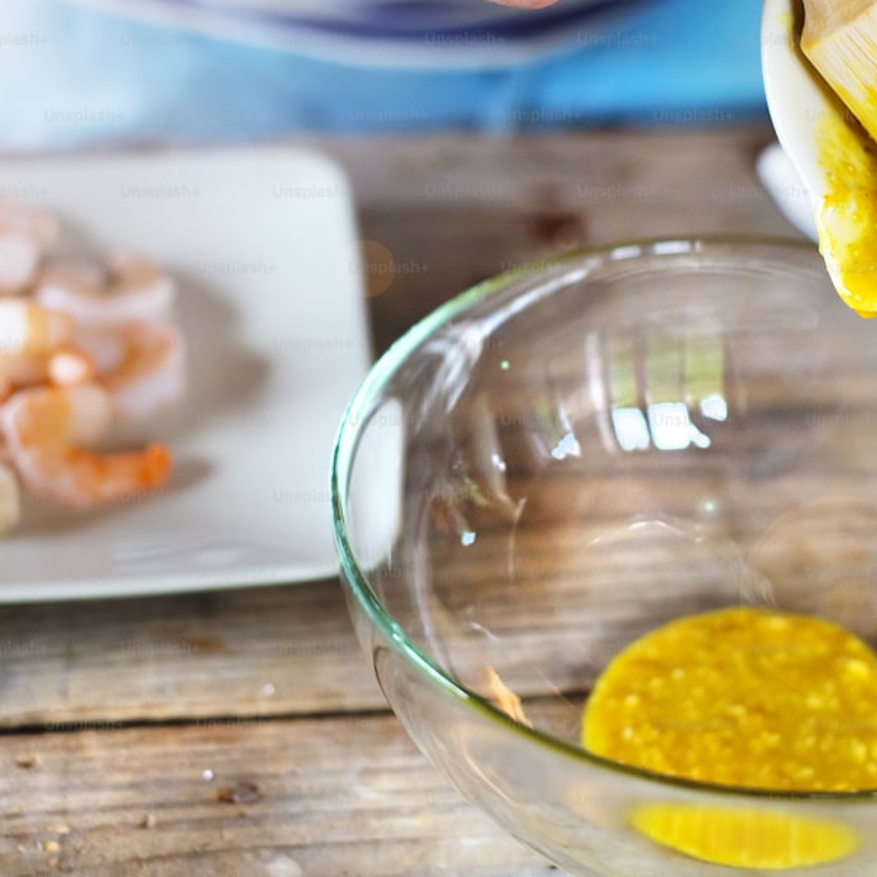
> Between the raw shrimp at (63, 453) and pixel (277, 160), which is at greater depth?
pixel (277, 160)
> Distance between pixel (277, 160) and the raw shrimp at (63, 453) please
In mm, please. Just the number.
186
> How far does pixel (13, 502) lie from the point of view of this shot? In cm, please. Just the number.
65.8
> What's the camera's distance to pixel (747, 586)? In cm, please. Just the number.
64.8
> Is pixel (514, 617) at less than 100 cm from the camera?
yes
